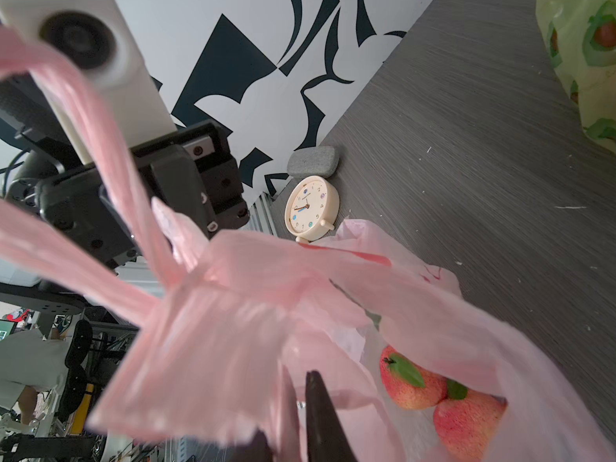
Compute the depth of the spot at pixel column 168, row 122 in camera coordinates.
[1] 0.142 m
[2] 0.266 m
[1]
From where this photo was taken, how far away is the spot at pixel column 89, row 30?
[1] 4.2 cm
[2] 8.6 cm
[2]
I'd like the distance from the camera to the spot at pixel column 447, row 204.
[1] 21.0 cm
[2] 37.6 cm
[2]
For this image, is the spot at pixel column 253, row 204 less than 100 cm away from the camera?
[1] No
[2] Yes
[2]
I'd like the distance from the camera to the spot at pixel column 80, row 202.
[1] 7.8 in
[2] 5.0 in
[2]
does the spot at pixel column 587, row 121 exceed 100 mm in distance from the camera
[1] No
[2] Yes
[2]
